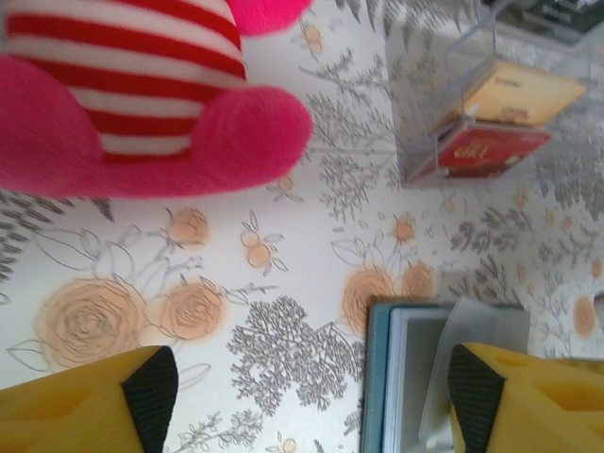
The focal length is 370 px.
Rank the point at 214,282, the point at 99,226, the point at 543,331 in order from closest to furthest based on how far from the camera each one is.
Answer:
the point at 99,226
the point at 214,282
the point at 543,331

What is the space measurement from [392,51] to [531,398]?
0.794 feet

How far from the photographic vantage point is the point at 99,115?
0.113m

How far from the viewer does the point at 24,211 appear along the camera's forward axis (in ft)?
0.479

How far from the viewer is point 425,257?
0.252 m

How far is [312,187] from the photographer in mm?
212

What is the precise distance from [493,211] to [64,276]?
0.948 feet

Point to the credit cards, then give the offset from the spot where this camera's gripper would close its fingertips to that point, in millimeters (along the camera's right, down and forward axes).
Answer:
[487,150], offset (114, -83, 139)

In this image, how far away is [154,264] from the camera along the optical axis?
6.62 inches

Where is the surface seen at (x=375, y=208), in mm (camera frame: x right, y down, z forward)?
(44, -12, 234)

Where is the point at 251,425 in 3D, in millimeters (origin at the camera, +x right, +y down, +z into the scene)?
(-27, 100, 184)

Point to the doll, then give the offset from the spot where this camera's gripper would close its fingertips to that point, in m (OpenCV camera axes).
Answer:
(216, 141), offset (-0.032, -0.063, 0.030)

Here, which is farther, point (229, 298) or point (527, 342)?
point (527, 342)

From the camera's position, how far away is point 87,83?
0.110m

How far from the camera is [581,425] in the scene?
0.056 metres

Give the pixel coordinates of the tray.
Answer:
(489, 106)

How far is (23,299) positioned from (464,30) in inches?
13.33

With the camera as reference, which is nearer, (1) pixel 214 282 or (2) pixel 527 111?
(1) pixel 214 282

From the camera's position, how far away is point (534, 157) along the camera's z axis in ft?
1.075
